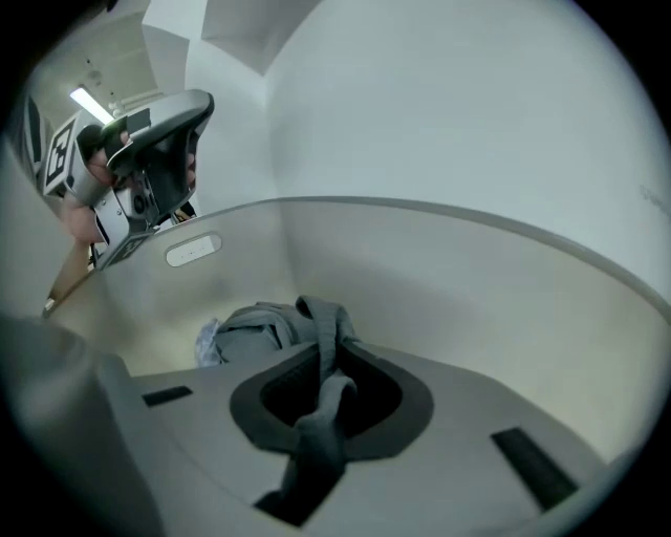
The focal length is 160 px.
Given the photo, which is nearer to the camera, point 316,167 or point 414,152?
point 414,152

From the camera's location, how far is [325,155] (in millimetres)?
210

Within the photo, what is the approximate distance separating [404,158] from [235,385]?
215mm

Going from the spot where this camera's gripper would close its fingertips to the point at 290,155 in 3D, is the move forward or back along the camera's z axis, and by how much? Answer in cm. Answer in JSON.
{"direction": "forward", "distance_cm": 17.0}

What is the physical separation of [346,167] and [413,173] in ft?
0.305

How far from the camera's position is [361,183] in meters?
0.187

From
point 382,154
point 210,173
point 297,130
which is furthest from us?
point 210,173

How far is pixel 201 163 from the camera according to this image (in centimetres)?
24.9

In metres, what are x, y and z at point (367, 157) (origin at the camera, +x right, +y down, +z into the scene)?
(0.038, -0.129, 0.164)

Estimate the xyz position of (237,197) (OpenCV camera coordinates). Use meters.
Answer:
(-0.237, -0.168, 0.330)

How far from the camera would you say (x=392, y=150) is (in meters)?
0.140

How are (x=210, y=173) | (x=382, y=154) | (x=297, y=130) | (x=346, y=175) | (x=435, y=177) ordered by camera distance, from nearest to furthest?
(x=435, y=177) < (x=382, y=154) < (x=346, y=175) < (x=297, y=130) < (x=210, y=173)

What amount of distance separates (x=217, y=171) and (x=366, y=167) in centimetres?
33.8

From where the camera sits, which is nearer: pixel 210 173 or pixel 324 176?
pixel 324 176

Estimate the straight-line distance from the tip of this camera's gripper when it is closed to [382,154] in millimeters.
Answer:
192

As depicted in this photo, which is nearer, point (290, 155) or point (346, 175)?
point (346, 175)

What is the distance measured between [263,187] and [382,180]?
0.325 m

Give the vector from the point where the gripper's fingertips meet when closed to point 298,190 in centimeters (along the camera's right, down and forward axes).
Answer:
(-7.0, -21.2, 19.8)

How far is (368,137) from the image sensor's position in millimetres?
151

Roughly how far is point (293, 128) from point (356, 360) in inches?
14.22

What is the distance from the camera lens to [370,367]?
73mm

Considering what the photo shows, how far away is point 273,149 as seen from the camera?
12.50 inches

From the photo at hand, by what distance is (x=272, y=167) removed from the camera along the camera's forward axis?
35.0 cm

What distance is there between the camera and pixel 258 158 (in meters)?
0.326

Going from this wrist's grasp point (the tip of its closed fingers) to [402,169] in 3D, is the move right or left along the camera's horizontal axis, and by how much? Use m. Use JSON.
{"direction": "right", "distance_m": 0.077}

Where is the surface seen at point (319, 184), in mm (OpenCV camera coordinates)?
(-27, -140, 248)

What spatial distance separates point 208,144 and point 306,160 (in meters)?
0.246
